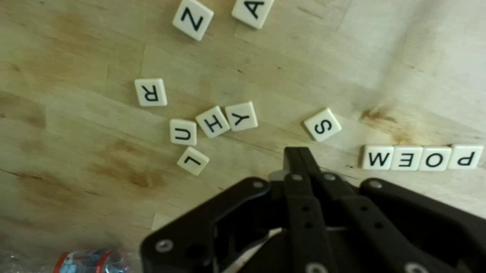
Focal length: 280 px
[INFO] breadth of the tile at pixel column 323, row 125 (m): 0.02
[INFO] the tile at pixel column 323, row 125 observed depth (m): 0.19
